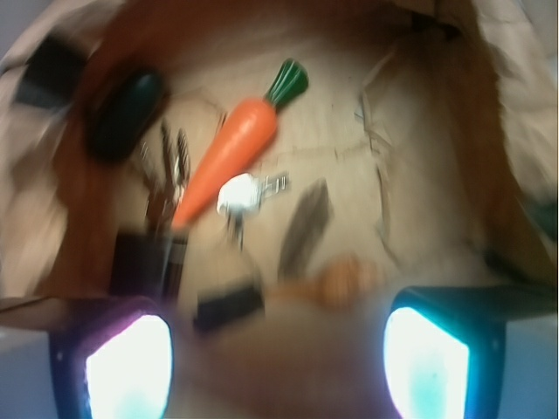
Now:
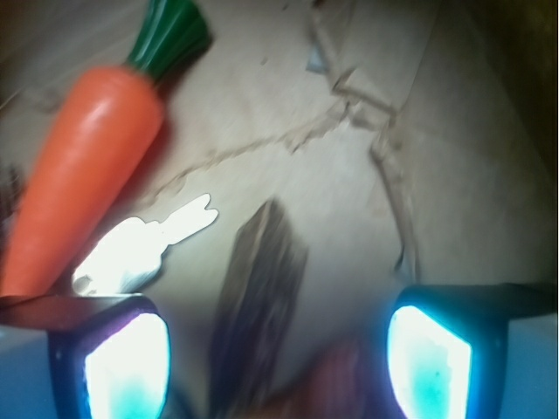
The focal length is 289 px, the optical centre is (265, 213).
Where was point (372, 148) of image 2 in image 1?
[377, 164]
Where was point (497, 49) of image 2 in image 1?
[456, 126]
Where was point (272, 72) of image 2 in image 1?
[335, 113]
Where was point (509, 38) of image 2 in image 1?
[465, 121]
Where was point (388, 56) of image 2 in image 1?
[397, 118]
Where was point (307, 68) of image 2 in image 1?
[354, 115]
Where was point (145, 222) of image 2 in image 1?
[253, 177]
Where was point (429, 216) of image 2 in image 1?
[398, 204]
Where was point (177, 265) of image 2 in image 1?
[265, 203]
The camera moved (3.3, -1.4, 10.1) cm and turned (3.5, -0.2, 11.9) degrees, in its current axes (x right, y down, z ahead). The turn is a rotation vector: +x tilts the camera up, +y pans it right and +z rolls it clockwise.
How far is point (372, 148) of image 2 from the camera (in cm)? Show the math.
Match in image 1: (377, 164)
Lens distortion: small
Corrected for the turn = (377, 164) rotated by (-3.5, 0.2, -11.9) degrees = (366, 160)
Shift in y = 160 − 148 = 12 px
Pixels from centre = 160 − 213 = -53 px
Depth = (focal length × move down − pixels from centre × move ahead) ÷ shift = (289 × (-1.4) − (-53) × 10.1) ÷ 12 = (-404.6 − (-535.3)) ÷ 12 = 130.7 ÷ 12 = 10.9 cm
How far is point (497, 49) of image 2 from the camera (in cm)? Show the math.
Match in image 1: (456, 126)
Lens distortion: too large to triangulate
Estimated depth ≈ 9.7 cm
